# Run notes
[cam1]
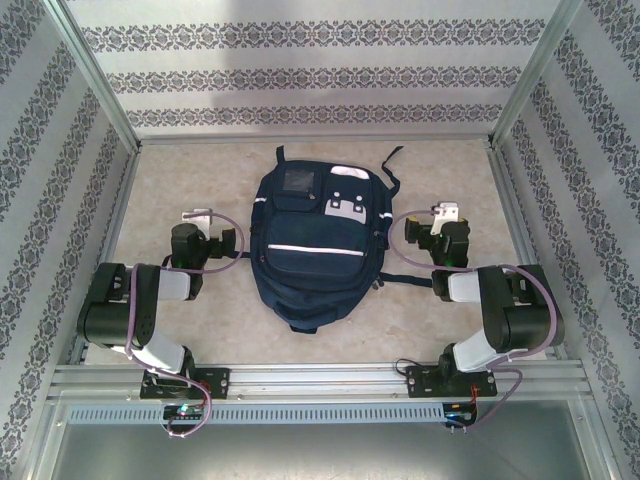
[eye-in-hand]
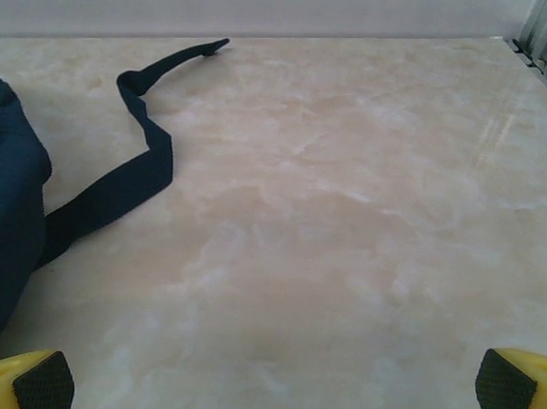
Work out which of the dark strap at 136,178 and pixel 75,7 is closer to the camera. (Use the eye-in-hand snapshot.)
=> dark strap at 136,178
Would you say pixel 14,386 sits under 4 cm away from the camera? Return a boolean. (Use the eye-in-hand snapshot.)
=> false
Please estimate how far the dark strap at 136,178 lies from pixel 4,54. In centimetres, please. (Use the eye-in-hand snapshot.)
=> 22.9
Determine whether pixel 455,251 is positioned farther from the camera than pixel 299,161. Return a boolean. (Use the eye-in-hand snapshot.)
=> false
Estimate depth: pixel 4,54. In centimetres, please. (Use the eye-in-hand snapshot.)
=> 36.1
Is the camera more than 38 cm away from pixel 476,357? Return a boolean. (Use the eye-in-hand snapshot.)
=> false
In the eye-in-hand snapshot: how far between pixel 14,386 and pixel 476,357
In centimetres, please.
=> 17.5
